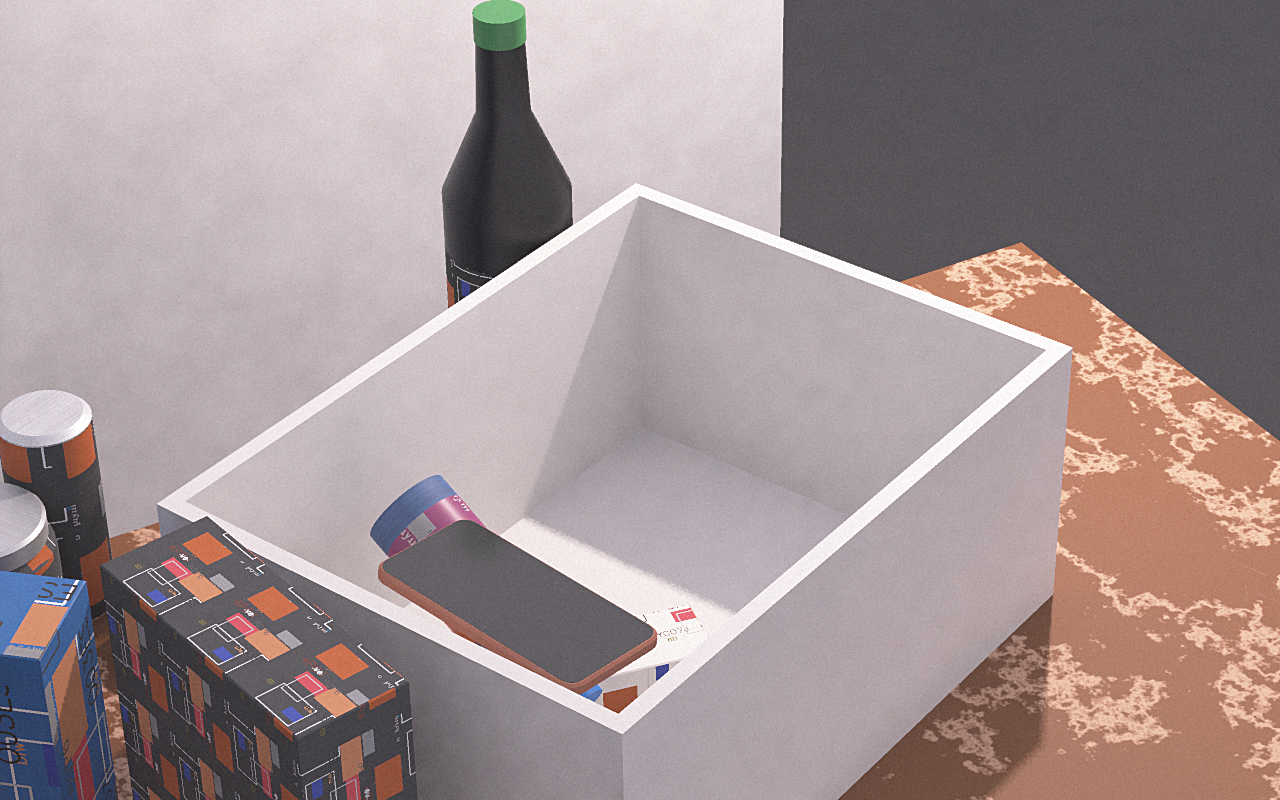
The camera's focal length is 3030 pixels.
Question: Are the camera and the phone at pixel 518,606 separated by more than 3.5 m? Answer yes or no.
Answer: No

Question: Between point 433,120 and point 329,491, what's closest to the camera? Use a full sentence.
Answer: In this photo, of point 433,120 and point 329,491, the one closer to the camera is point 329,491.

Question: How much more depth does point 1202,90 have than point 163,306? Use a full sentence.
Answer: From the camera, point 1202,90 is more distant than point 163,306 by 1.67 m.

Question: What's the depth to the can at pixel 61,479? Use a full sentence.
Answer: The can at pixel 61,479 lies at roughly 1.67 m from the camera.

Question: camera to point 174,664 distance pls
Tell me briefly.
Answer: Measured from the camera, point 174,664 is 1.40 m away.

Question: For this image, determine the depth of point 50,642. Tell me briefly.
Answer: From the lens, point 50,642 is about 1.49 m away.

